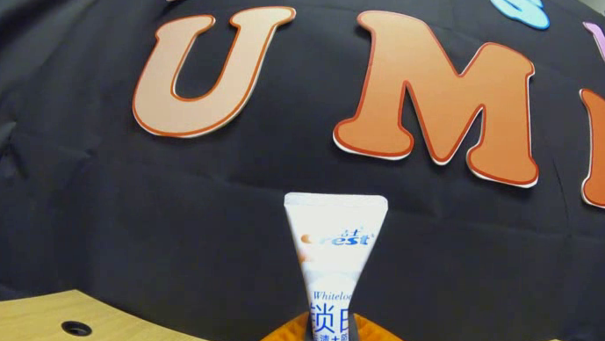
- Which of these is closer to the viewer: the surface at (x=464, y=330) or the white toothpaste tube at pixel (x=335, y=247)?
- The white toothpaste tube at pixel (x=335, y=247).
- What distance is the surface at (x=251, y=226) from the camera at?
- Roughly 0.43 m.
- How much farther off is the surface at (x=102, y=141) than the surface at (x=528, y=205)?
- Roughly 0.10 m.
